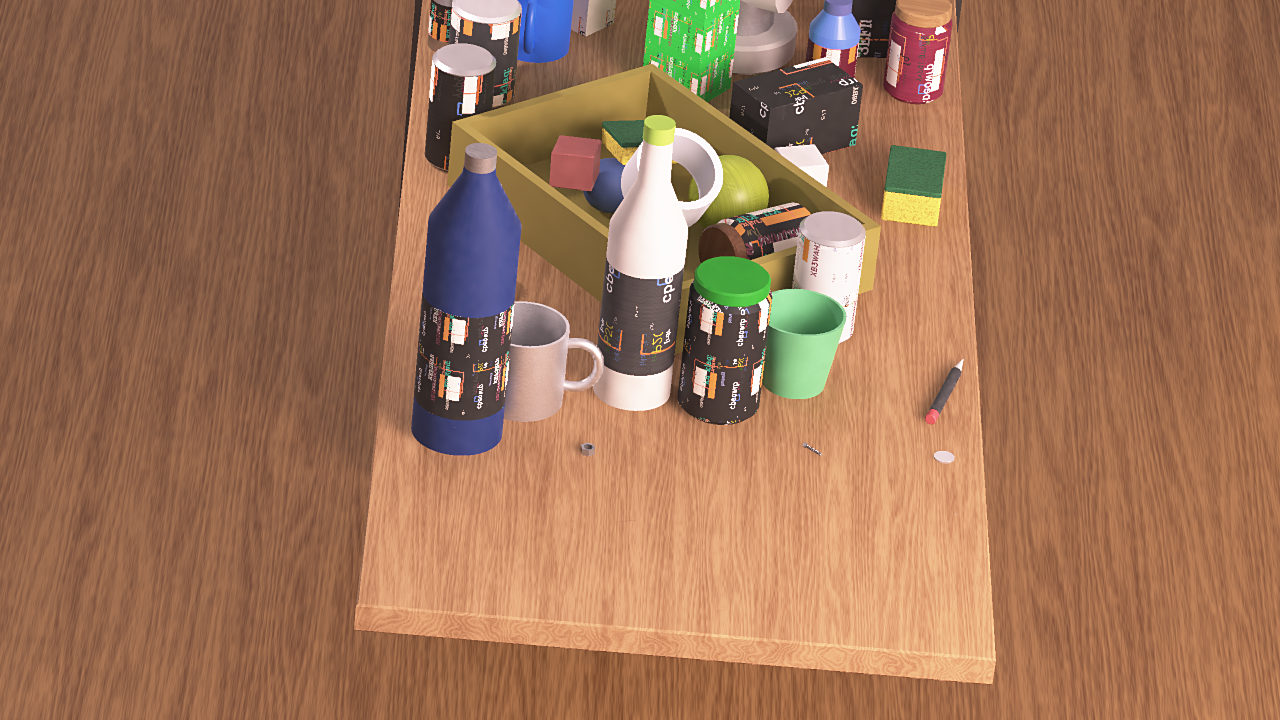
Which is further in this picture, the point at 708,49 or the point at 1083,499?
the point at 1083,499

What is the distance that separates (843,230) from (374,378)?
1.399 metres

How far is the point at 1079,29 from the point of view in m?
7.786

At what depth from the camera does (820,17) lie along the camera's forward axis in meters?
5.997

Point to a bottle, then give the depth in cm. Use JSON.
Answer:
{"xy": [643, 281], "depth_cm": 539.5}

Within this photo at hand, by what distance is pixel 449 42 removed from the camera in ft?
19.486

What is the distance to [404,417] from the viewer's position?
5.425 meters

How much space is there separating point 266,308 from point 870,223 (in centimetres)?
147.0

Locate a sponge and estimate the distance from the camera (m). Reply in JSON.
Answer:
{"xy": [913, 185], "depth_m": 5.816}

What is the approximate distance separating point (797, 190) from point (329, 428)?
1159 millimetres

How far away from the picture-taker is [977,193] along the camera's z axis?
737.1 centimetres

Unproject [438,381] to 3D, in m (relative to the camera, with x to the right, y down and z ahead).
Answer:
(-0.191, 0.020, 5.339)

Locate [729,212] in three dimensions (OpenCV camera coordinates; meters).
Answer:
(0.091, -0.150, 5.717)

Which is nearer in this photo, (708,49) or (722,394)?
(722,394)

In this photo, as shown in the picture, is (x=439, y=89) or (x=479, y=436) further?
(x=439, y=89)

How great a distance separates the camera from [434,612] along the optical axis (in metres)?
5.151

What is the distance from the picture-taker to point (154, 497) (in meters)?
6.585

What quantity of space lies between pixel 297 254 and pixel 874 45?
3.939ft

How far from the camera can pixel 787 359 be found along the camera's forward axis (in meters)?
5.486
